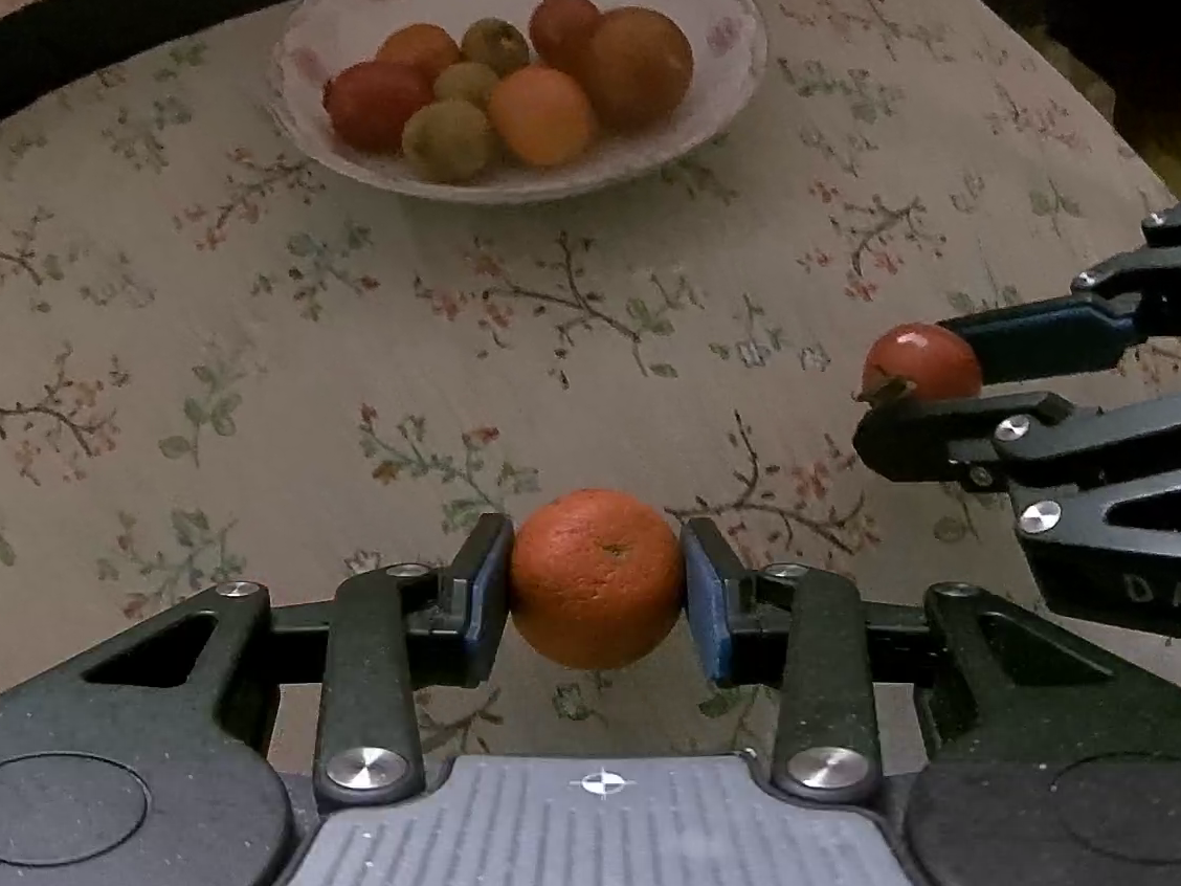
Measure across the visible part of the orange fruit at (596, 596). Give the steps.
True size ~ 3.4 cm
Edges: (596, 489), (596, 669)
Apparent size = 669 - 489 = 180 px
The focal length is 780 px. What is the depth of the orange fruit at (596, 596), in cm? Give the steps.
Distance = focal length * true size / apparent size = 780 * 3.4 / 180 = 14.7 cm
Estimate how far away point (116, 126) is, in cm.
28.4
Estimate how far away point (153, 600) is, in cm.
17.6
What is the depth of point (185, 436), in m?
0.20
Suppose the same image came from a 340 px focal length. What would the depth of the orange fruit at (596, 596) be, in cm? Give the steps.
Distance = focal length * true size / apparent size = 340 * 3.4 / 180 = 6.4 cm
